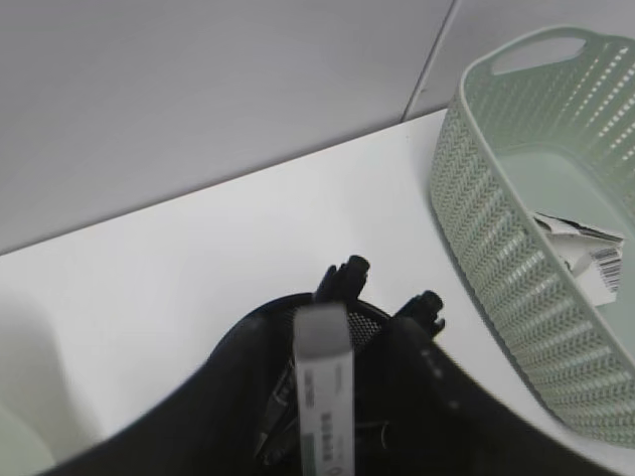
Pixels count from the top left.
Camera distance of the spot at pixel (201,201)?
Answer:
Approximately 0.298 metres
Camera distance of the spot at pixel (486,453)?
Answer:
Approximately 0.068 metres
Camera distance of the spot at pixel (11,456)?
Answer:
Approximately 0.179 metres
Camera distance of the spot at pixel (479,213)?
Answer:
Approximately 0.255 metres
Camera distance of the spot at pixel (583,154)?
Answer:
Approximately 0.350 metres
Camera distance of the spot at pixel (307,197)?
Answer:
Approximately 0.312 metres
